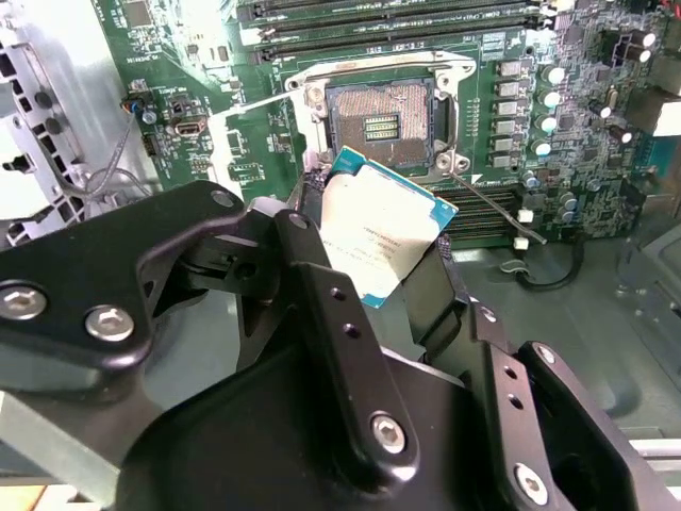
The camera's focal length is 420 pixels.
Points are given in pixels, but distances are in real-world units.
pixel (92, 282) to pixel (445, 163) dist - 22 centimetres
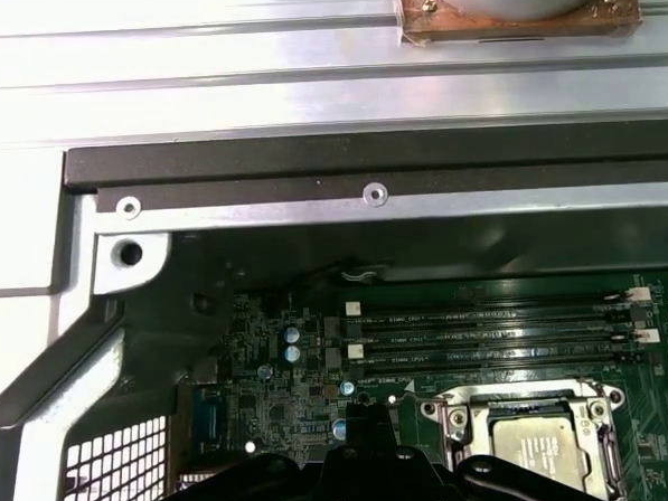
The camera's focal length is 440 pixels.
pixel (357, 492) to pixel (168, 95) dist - 27 centimetres
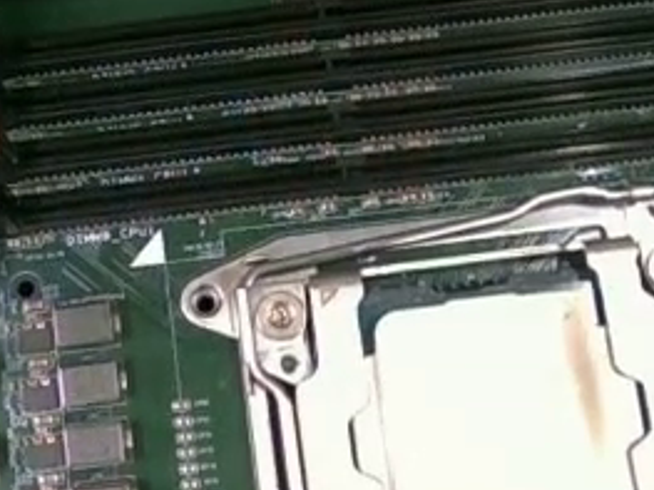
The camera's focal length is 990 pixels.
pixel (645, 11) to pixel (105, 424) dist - 12 centimetres
